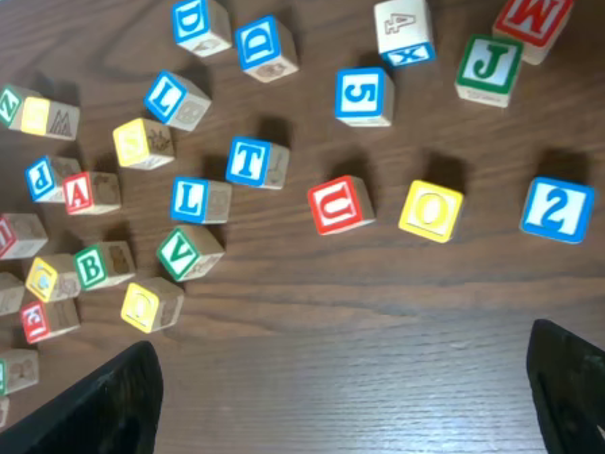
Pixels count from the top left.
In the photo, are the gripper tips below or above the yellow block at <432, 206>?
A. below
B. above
A. below

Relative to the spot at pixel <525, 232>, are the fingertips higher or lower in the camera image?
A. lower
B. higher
A. lower

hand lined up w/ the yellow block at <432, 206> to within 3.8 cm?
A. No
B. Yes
A. No

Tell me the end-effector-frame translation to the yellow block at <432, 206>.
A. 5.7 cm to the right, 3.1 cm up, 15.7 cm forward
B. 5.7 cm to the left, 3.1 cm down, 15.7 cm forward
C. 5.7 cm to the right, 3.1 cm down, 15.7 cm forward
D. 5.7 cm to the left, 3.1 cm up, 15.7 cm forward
C. 5.7 cm to the right, 3.1 cm down, 15.7 cm forward

